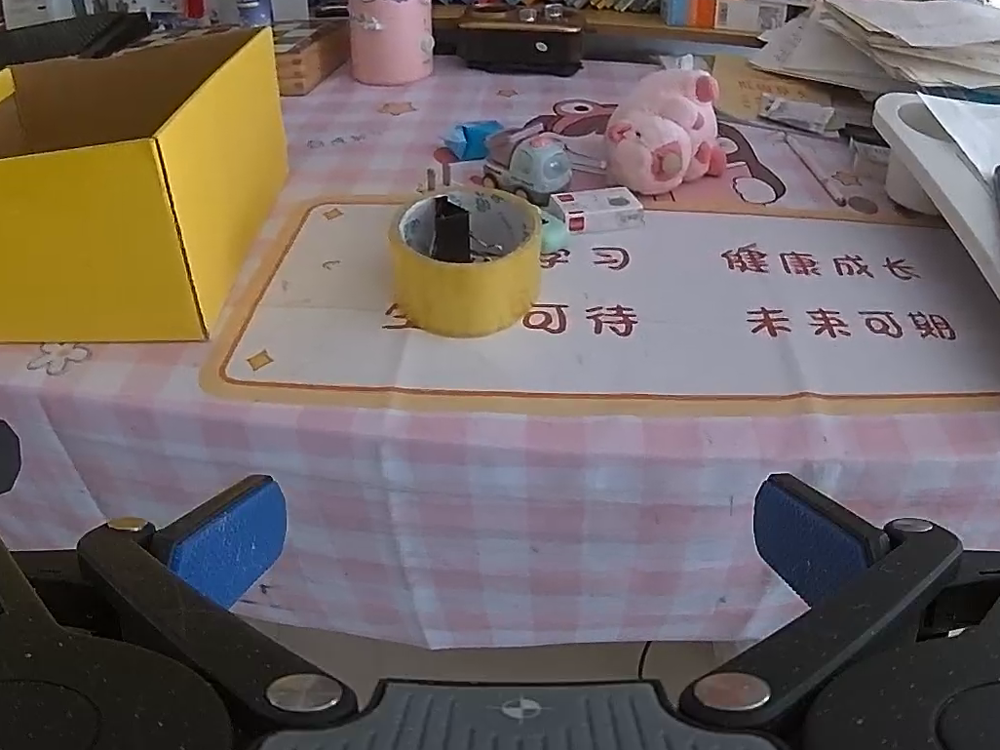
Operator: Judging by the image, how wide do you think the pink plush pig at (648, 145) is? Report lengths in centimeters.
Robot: Around 5.8 cm.
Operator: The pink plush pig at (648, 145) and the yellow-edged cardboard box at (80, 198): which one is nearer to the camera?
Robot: The yellow-edged cardboard box.
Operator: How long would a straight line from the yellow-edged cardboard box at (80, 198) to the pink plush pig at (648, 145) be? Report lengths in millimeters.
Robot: Around 341 mm.
